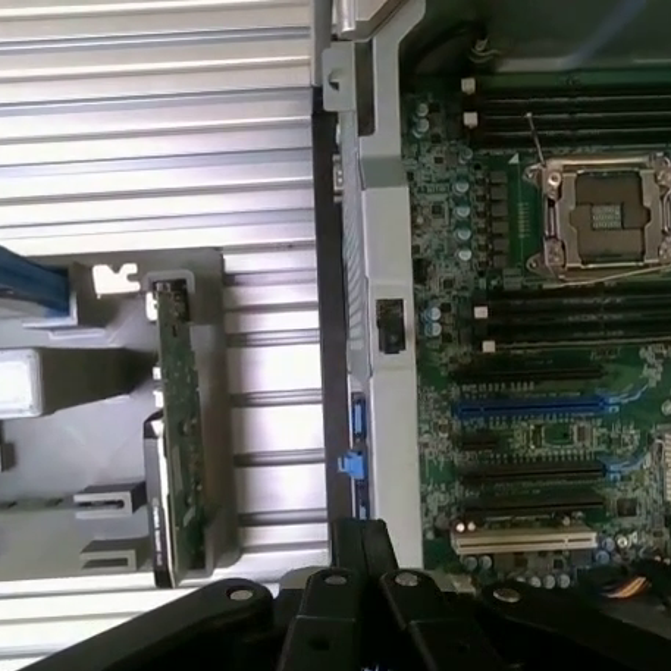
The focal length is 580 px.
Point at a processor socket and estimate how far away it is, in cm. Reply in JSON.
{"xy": [608, 213], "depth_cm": 35.4}
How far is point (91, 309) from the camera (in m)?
0.355
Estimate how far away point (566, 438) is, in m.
0.359
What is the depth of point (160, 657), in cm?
9.0
